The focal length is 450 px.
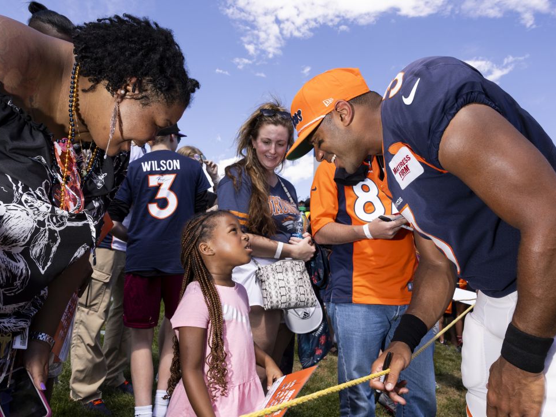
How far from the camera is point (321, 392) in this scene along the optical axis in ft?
4.85

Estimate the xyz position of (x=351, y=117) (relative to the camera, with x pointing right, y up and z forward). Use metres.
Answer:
(0.36, 0.44, 2.16)

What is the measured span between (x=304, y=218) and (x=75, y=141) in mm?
2343

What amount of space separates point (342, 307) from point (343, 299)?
0.06m

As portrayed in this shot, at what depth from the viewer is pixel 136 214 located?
387cm

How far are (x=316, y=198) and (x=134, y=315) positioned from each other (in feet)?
5.87

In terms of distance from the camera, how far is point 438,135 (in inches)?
47.7

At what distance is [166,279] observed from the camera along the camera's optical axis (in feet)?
12.6

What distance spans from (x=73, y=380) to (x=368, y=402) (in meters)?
2.92

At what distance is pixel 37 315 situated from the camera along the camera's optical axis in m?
1.71

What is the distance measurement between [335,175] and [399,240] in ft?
1.94

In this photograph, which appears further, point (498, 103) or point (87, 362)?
point (87, 362)

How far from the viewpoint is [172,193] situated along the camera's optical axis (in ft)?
12.7

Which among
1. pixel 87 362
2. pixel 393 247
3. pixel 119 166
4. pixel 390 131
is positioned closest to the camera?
pixel 390 131

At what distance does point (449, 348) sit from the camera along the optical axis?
22.3 ft

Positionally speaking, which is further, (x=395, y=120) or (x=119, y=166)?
(x=119, y=166)

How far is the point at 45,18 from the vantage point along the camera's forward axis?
1992mm

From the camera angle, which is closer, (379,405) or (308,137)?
(308,137)

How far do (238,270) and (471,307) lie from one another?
1742mm

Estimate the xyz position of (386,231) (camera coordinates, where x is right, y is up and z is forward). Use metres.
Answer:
(0.67, -0.14, 2.74)

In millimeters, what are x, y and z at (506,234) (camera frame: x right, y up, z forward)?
(739, -85, 1414)

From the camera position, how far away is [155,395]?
3.89 m

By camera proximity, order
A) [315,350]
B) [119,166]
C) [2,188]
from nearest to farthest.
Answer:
[2,188]
[119,166]
[315,350]
